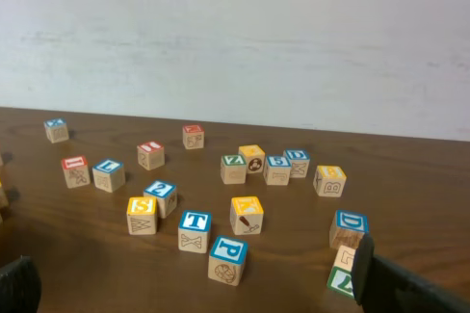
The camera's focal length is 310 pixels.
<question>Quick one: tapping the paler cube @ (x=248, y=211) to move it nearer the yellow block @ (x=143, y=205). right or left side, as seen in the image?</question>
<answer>Right.</answer>
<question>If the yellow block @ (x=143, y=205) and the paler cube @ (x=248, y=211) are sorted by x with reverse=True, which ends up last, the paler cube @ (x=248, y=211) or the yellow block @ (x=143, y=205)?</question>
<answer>The yellow block.</answer>
